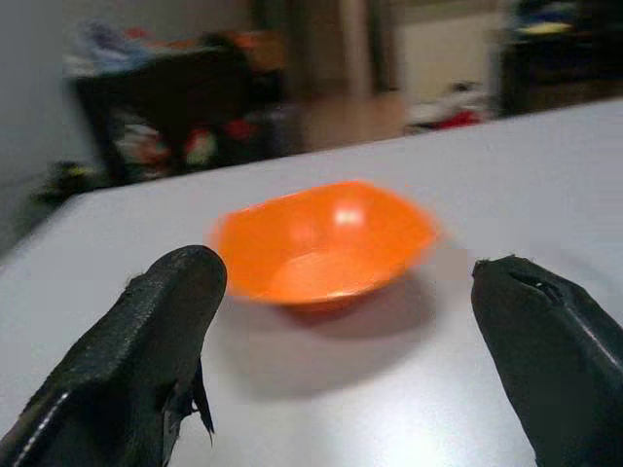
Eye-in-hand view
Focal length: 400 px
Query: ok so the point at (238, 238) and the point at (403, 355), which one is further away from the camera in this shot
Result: The more distant is the point at (238, 238).
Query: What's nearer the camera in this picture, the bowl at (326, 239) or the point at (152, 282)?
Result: The point at (152, 282), I think.
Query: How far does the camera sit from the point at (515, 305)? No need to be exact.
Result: Looks like 8 cm.
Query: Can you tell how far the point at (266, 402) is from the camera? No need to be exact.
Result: That's 26 cm.
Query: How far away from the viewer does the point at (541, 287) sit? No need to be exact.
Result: Its depth is about 8 cm.
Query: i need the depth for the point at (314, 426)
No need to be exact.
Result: That's 24 cm.
